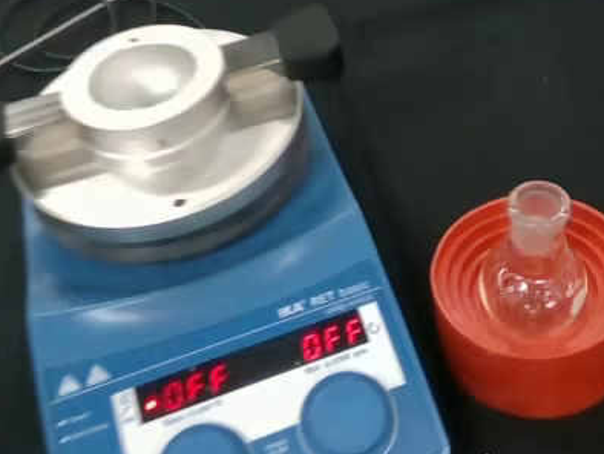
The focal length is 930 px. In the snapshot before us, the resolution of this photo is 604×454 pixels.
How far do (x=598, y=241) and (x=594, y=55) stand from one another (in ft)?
0.646

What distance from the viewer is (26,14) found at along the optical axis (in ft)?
2.353

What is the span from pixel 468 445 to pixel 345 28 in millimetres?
327

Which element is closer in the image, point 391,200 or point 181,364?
point 181,364

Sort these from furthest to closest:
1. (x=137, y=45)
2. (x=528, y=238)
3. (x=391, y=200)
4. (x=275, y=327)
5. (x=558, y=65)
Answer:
(x=558, y=65) → (x=391, y=200) → (x=137, y=45) → (x=275, y=327) → (x=528, y=238)

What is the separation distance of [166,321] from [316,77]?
13.5 cm

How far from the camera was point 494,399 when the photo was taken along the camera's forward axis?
0.425 metres

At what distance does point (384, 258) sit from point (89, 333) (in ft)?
0.518

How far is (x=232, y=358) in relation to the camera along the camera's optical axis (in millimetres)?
416

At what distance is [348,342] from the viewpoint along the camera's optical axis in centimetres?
41.5

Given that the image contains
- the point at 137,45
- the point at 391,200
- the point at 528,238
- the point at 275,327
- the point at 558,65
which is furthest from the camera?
the point at 558,65

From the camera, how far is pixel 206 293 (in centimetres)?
43.3

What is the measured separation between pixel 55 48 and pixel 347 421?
404 mm

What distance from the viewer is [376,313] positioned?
1.375 feet

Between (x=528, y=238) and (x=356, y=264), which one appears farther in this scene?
(x=356, y=264)

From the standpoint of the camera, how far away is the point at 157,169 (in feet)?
1.443

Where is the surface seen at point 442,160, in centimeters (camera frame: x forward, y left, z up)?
(54.5, -8.2, 3.9)

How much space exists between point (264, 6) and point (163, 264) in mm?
296

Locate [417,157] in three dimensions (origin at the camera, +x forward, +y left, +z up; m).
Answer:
(0.549, -0.068, 0.041)

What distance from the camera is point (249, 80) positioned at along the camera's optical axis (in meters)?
0.455

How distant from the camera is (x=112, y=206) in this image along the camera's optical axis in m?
0.434

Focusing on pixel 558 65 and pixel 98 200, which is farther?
pixel 558 65

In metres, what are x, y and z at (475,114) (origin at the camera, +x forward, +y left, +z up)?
(0.566, -0.107, 0.069)
